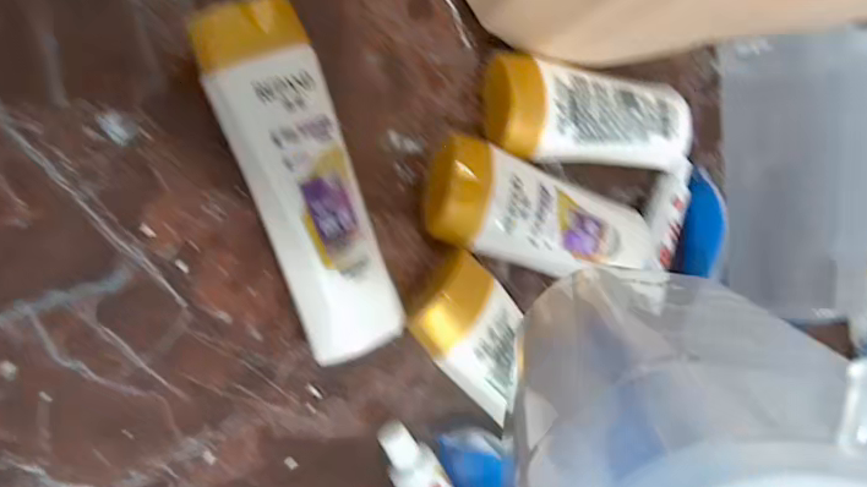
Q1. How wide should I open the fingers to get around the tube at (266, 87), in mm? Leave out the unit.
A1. 35

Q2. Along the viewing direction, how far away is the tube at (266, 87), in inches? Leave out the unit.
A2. 10.9

